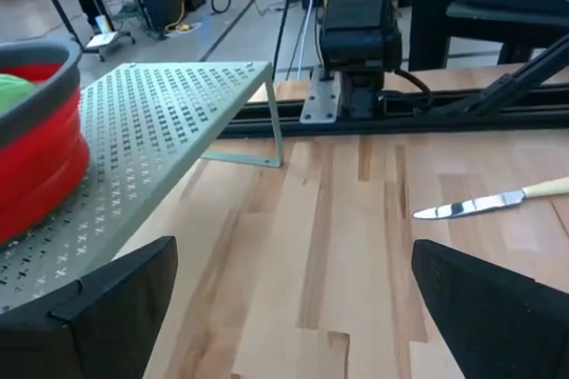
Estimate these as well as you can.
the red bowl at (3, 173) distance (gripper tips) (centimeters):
16
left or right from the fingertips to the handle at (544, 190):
right
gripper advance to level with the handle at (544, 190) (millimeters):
214
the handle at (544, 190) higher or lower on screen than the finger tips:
higher
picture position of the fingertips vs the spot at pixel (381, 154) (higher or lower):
lower
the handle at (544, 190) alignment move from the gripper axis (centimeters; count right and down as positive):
26, 5
